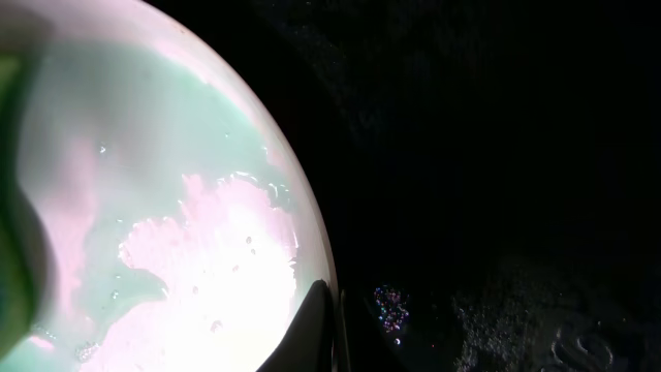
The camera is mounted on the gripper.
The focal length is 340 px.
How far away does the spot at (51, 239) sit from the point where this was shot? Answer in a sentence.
The camera is 12.9 centimetres from the spot at (51, 239).
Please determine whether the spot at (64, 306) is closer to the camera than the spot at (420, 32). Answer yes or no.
no
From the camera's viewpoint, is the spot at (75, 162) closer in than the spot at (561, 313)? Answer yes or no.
no
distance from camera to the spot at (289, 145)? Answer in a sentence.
That's 10.5 centimetres.
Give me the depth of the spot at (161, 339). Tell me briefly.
Approximately 12.3 centimetres.
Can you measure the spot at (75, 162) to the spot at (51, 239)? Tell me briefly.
~3.4 centimetres
